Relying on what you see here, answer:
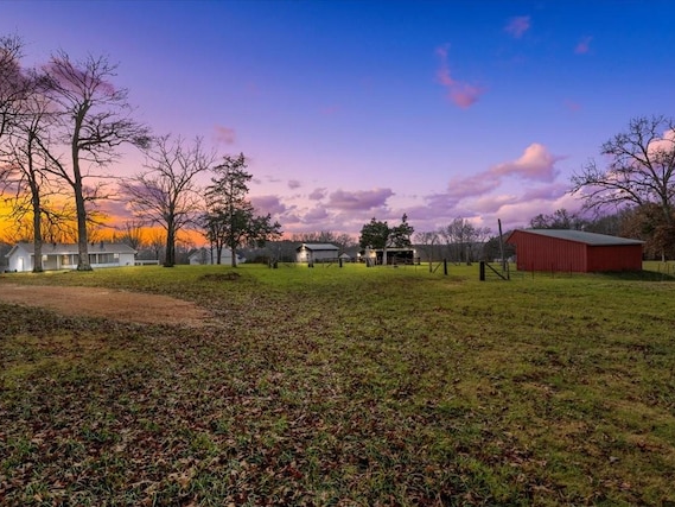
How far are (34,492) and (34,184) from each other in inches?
1168

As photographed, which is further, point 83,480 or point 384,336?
point 384,336

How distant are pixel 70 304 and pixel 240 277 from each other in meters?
13.0

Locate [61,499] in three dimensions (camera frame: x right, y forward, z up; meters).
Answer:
(-2.85, 3.79, -2.53)

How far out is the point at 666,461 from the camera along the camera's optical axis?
4.73m

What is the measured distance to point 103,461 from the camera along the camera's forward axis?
14.6ft

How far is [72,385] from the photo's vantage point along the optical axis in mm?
6565

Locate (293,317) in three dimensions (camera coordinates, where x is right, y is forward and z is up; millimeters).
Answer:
(-1671, 14130, -2423)

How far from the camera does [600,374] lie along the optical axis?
7.77 m

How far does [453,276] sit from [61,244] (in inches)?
2506

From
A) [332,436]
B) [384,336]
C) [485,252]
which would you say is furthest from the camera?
[485,252]

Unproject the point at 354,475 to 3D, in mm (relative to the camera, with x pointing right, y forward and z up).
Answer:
(187, 4346, -2565)

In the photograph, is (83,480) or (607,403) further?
(607,403)

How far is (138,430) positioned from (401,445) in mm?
3677

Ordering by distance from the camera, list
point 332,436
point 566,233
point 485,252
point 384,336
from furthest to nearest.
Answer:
1. point 485,252
2. point 566,233
3. point 384,336
4. point 332,436

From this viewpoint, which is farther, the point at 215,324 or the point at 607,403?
the point at 215,324

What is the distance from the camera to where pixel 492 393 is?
6.86 metres

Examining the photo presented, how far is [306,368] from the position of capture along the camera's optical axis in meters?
8.27

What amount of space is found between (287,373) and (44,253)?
209 feet

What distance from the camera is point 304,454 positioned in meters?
4.78

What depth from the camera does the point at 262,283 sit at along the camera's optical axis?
2440cm

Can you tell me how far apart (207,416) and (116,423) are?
49.4 inches

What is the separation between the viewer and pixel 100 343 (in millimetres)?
8997
